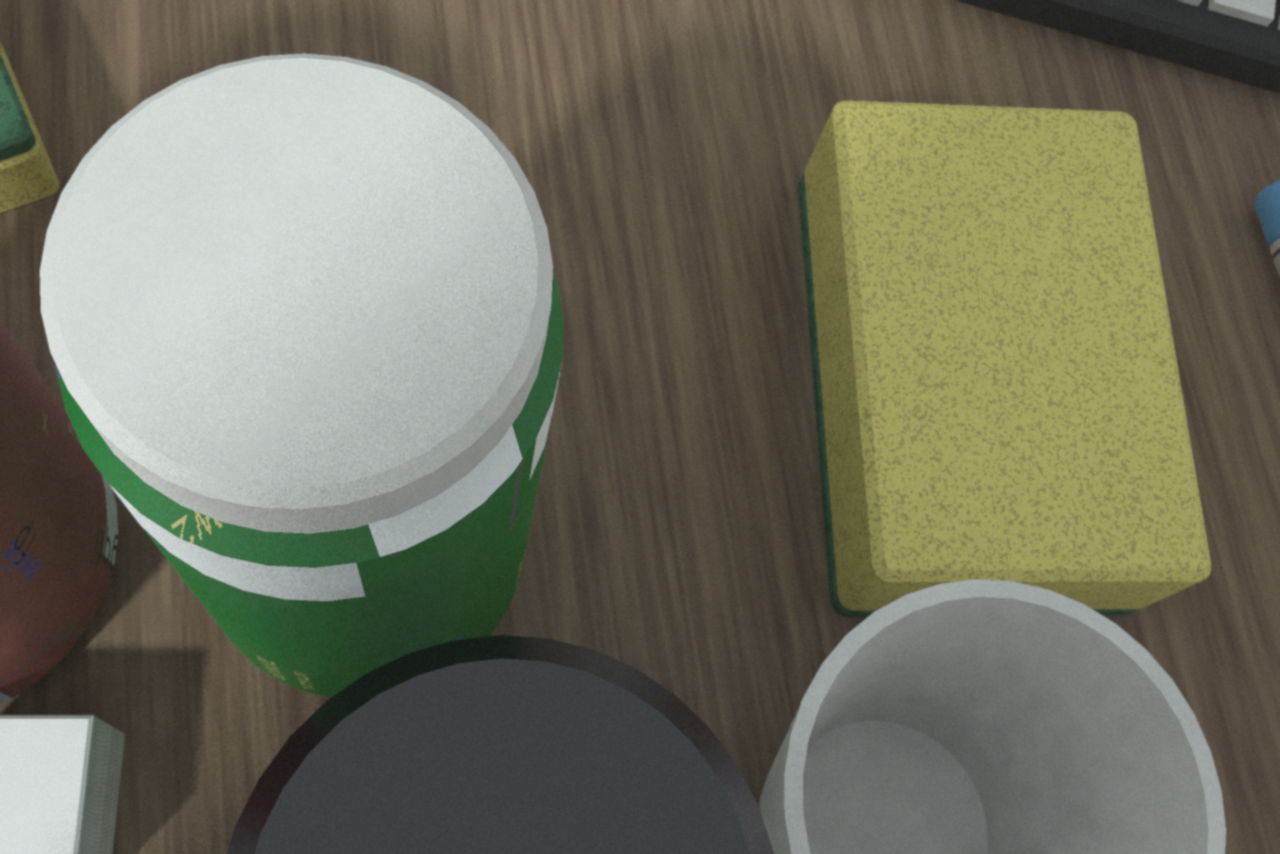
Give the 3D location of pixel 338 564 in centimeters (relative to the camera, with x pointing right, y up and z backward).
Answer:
(-3.9, -1.8, -18.4)

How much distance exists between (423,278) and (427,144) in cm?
1.9

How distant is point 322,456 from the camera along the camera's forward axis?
16.8cm

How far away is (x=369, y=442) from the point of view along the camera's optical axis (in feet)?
0.555

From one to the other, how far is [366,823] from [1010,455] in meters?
0.162

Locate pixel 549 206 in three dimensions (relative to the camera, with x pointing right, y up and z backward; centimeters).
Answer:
(-2.2, 5.3, -33.9)

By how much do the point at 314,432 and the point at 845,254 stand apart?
0.536 feet

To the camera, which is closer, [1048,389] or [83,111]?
[1048,389]

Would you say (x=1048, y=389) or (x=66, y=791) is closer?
(x=66, y=791)

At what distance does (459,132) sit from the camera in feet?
0.606

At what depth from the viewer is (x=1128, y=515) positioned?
0.290 metres

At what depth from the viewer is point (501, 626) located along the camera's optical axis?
0.997ft

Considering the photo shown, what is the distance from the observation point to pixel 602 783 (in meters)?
0.188

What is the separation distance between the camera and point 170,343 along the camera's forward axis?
6.70 inches

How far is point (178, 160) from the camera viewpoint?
0.585ft

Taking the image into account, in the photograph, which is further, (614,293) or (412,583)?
(614,293)

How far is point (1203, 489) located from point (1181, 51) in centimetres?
11.8
